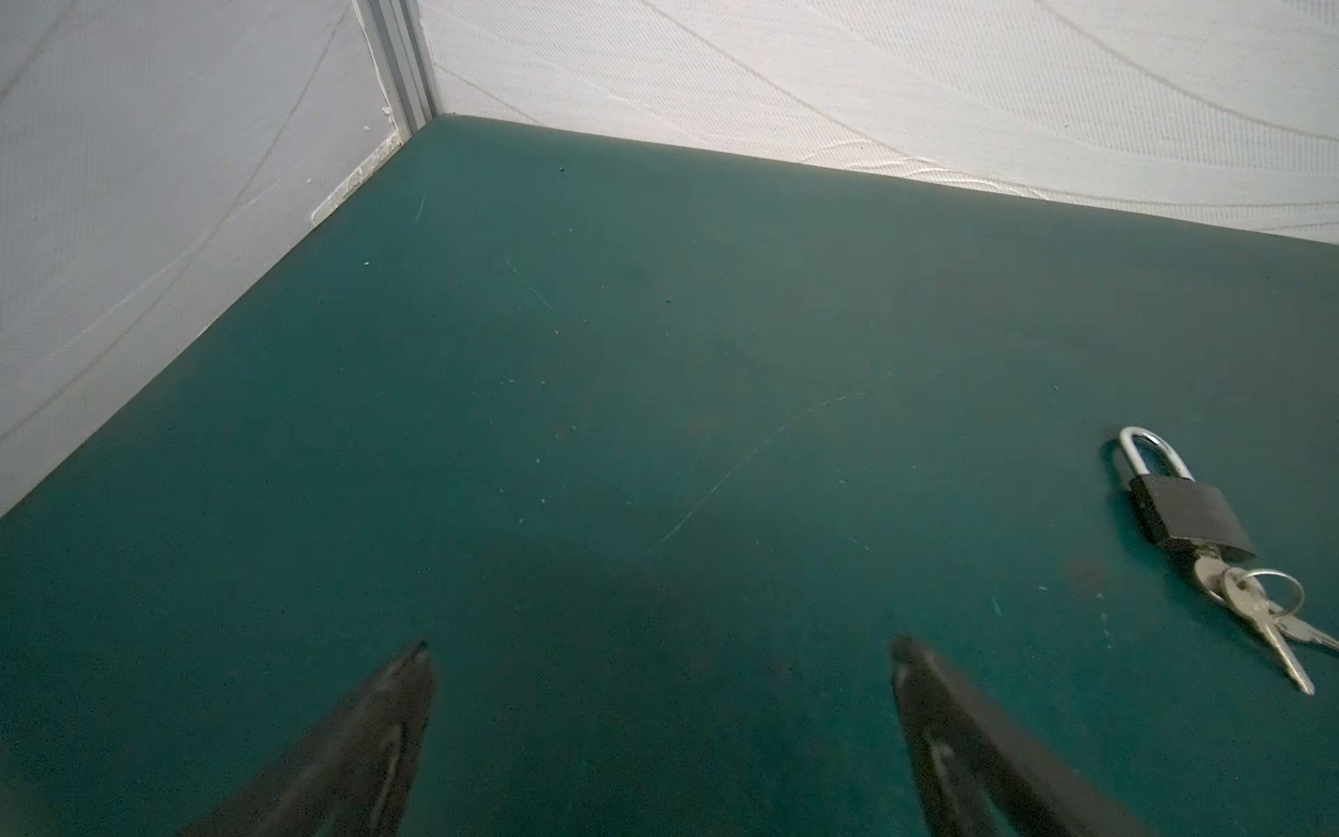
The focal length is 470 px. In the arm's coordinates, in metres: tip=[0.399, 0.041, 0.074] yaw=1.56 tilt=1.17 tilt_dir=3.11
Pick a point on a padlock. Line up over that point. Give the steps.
Padlock: at (1183, 510)
Going straight down, the gripper lands at: (646, 729)
Gap right in the image ~ 0.217 m
Gap up in the image ~ 0.068 m
Image right, in the arm's axes = (cos(yaw), sin(yaw)) = (cos(1.56), sin(1.56)) = (0.011, 1.000)
Image up, in the arm's axes = (-sin(yaw), cos(yaw)) = (-1.000, 0.011)
Move = gap right * image right + gap up * image up = 0.217 * (0.011, 1.000) + 0.068 * (-1.000, 0.011) = (-0.066, 0.218) m
Goal = tip + move = (0.399, 0.041) + (-0.066, 0.218) = (0.333, 0.259) m
Length of the move = sqrt((-0.066)**2 + 0.218**2) = 0.228 m
Lined up already (within 0.02 m)? 0.228 >= 0.02, so no
